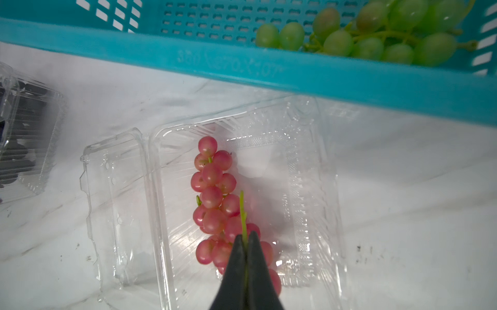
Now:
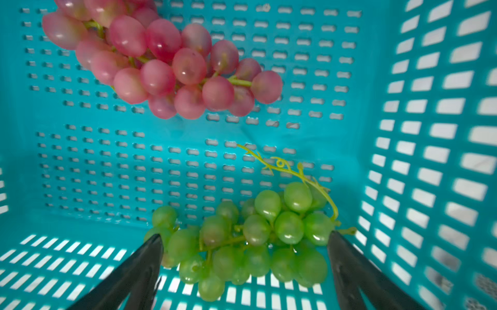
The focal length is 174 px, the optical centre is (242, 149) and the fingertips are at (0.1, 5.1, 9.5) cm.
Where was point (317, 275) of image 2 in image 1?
[443, 50]
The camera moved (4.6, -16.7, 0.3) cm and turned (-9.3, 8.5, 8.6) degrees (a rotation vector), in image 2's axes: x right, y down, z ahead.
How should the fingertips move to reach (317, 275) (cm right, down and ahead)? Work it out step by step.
Match in image 1: (443, 50)
Lens distortion: small
Corrected for the turn = (443, 50) rotated by (9.3, -8.5, -8.6) degrees = (392, -1)
Parallax in y = -1 - 275 = -276 px
Pixels from centre = -1 - 149 = -150 px
Depth = (focal length * move down - pixels from centre * move ahead) / parallax = (174 * (-16.7) - (-150) * 0.3) / (-276) = (-2905.8 - (-45)) / (-276) = -2860.8 / (-276) = 10.4 cm
Right of the camera ~ 4.5 cm
Down from the camera ~ 7.1 cm
Offset = (right, down, depth) - fingertips = (4.5, 7.1, 10.4) - (0.1, 5.1, 9.5) = (4.4, 2.0, 0.9) cm
Would the fingertips close on that exact spot? no
